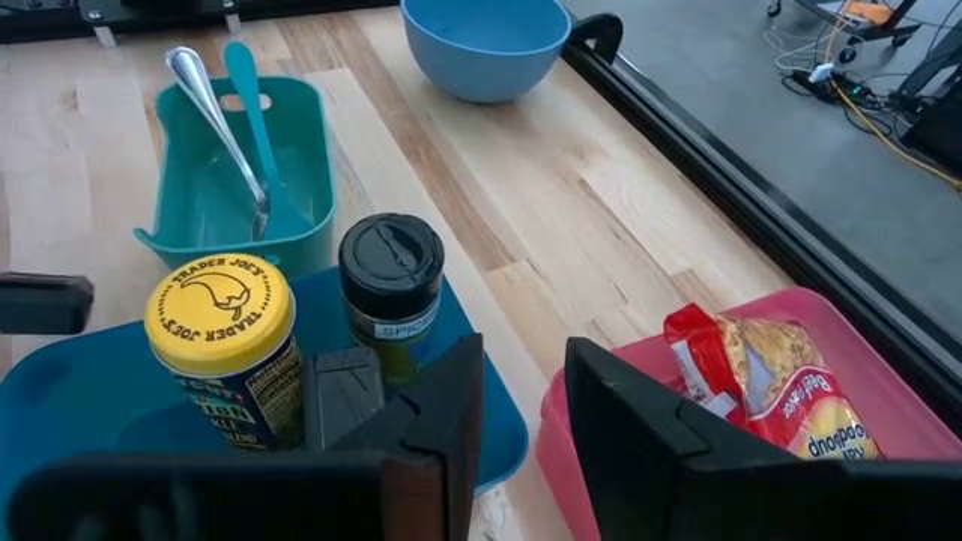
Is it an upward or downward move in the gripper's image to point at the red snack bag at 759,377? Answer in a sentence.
In the gripper's camera frame, the direction toward the red snack bag is down.
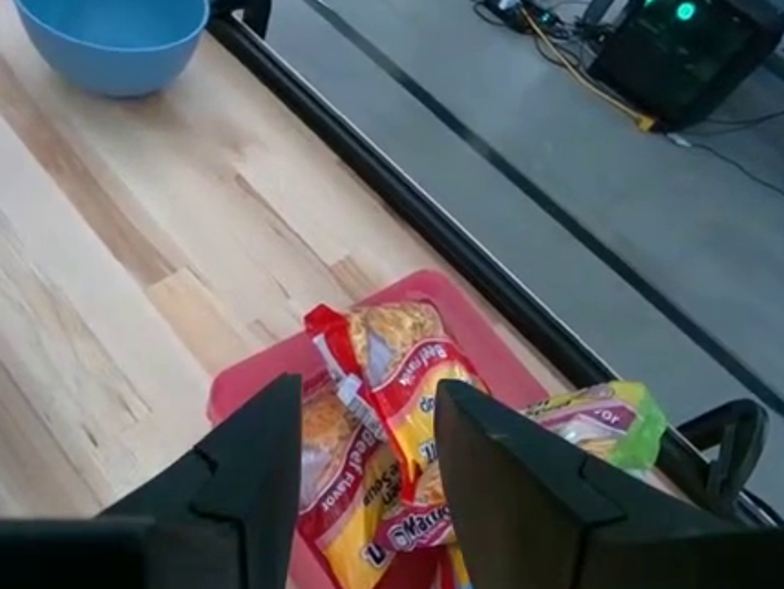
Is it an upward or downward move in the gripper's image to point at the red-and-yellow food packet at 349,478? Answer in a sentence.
In the gripper's camera frame, the direction toward the red-and-yellow food packet at 349,478 is down.
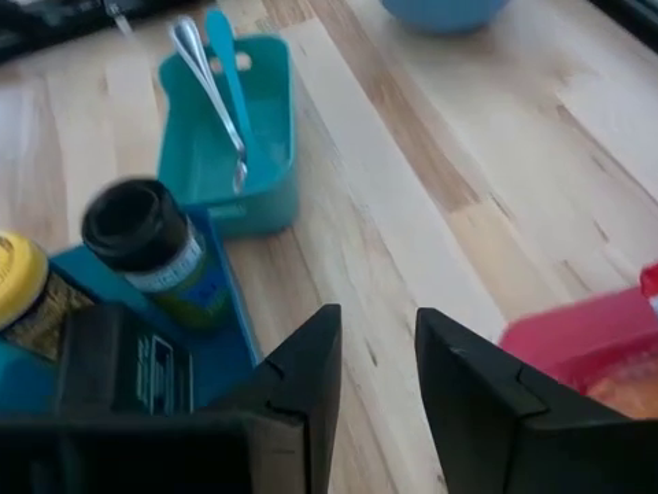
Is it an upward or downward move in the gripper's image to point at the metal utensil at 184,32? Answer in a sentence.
In the gripper's camera frame, the direction toward the metal utensil at 184,32 is up.
